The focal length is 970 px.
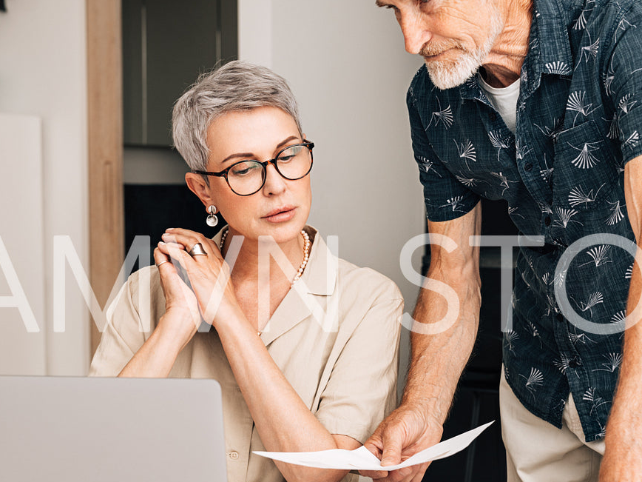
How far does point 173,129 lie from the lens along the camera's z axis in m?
1.69

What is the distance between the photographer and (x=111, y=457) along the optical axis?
39.4 inches

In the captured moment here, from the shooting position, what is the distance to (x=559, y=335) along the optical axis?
1544 millimetres

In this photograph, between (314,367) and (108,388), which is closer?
(108,388)

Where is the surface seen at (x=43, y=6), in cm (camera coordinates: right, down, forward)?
(-122, -103, 446)

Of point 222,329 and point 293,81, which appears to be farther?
point 293,81

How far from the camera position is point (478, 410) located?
281cm

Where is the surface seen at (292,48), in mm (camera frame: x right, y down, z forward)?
(-108, -752, 3870)

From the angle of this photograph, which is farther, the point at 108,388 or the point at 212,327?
the point at 212,327

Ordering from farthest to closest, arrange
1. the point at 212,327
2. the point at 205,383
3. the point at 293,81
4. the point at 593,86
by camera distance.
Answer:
1. the point at 293,81
2. the point at 212,327
3. the point at 593,86
4. the point at 205,383

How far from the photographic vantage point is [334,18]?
4.10 metres

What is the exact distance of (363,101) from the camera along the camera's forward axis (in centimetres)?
426

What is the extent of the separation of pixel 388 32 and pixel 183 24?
3.89 feet

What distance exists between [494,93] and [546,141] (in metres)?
0.12

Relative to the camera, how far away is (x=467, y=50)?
1.38 meters

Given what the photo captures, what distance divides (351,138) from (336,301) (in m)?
2.59

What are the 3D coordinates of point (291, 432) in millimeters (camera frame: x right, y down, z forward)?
(-44, 283, 1425)

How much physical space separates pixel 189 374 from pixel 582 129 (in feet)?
2.47

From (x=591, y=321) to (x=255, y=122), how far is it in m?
0.64

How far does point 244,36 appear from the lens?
3.84 metres

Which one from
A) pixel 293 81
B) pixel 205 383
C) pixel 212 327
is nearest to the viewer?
pixel 205 383

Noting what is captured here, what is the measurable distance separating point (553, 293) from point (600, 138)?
10.8 inches

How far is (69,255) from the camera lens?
4.50 m
